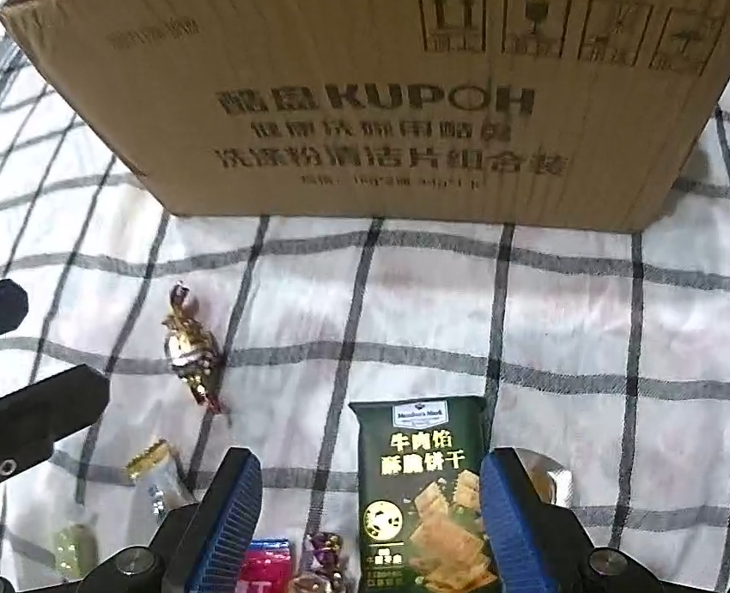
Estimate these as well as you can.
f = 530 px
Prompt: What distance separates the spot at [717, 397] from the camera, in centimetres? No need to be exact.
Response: 19 cm

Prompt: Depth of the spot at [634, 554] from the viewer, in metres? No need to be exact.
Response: 0.17 m

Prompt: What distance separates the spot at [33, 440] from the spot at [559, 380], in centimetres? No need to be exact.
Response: 19 cm

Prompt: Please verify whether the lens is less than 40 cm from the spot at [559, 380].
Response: yes

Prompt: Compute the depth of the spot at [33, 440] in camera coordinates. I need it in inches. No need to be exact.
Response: 4 in

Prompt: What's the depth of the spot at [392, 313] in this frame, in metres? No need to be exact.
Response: 0.23 m

